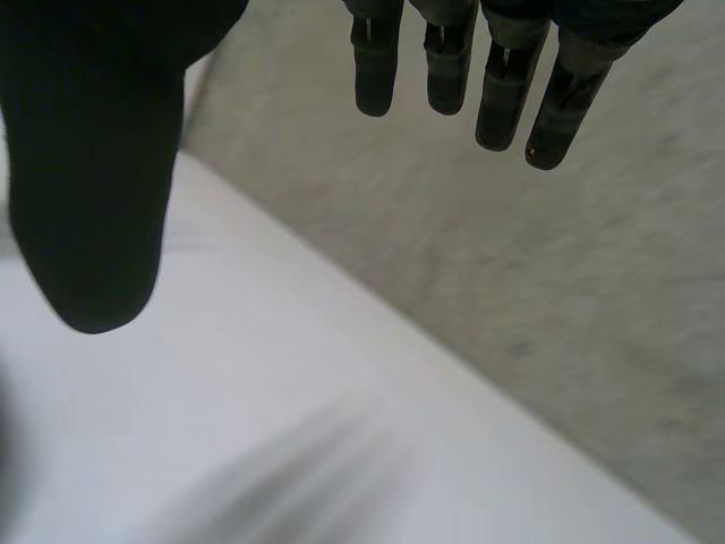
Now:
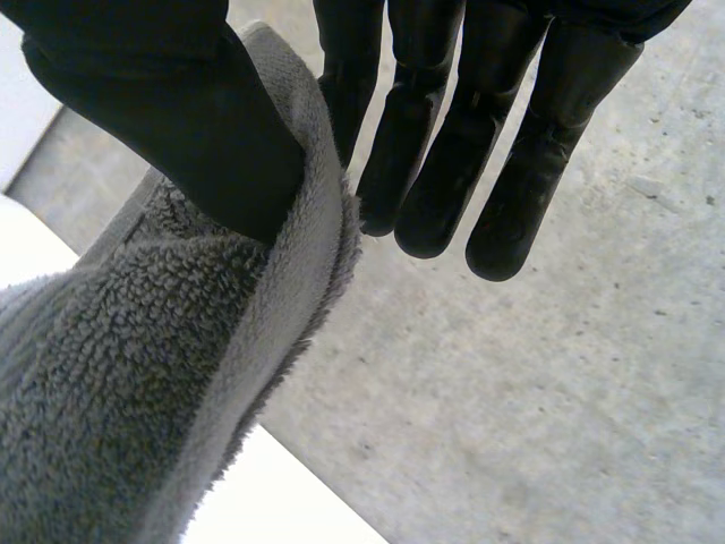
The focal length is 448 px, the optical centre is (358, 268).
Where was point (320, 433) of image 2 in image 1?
[478, 334]
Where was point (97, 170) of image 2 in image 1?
[248, 115]
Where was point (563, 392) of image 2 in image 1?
out of view
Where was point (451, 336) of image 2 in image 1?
[610, 233]
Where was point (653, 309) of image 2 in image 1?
out of view
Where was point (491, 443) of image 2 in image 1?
[658, 337]
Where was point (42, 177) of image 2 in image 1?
[203, 129]
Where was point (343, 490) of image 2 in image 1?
[505, 383]
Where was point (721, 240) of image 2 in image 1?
out of view
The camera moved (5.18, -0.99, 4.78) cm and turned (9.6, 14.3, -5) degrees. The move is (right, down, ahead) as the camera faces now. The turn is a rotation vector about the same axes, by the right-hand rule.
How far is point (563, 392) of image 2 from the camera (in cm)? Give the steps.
Same point in image 1: out of view, so can't triangulate
Estimated depth ≈ 55.8 cm
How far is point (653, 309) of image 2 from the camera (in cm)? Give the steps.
Same point in image 1: out of view, so can't triangulate
Estimated depth ≈ 54.6 cm
